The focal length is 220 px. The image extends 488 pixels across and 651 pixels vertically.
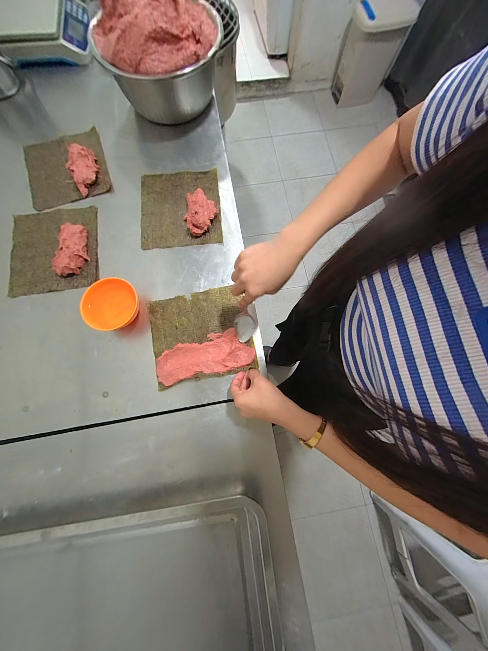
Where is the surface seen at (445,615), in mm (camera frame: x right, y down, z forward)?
(754, 1085, 806)

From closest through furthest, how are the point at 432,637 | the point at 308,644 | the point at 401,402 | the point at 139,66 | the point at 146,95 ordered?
the point at 401,402
the point at 308,644
the point at 139,66
the point at 146,95
the point at 432,637

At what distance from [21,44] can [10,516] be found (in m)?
1.098

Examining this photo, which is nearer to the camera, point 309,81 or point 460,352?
point 460,352

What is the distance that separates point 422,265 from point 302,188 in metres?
1.659

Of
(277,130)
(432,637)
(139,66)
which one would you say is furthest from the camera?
(277,130)

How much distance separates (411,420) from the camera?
0.512ft

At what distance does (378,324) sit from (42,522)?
618 millimetres

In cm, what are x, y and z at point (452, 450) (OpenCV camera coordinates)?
(13.0, 7.8, 13.4)

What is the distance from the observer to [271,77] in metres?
1.644

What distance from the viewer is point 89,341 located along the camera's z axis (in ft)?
1.460

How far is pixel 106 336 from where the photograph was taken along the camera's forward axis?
44.5 centimetres

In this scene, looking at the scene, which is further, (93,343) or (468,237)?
(93,343)

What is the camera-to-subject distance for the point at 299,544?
1001 mm

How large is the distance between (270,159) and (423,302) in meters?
1.885

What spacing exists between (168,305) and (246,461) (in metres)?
0.345

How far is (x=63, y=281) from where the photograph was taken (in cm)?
46.5

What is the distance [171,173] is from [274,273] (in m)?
0.443

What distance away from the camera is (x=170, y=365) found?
0.421 metres

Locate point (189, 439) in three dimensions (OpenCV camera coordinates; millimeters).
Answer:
(-103, 213, 402)

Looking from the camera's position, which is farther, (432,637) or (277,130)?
(277,130)

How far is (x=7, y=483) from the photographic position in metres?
0.385
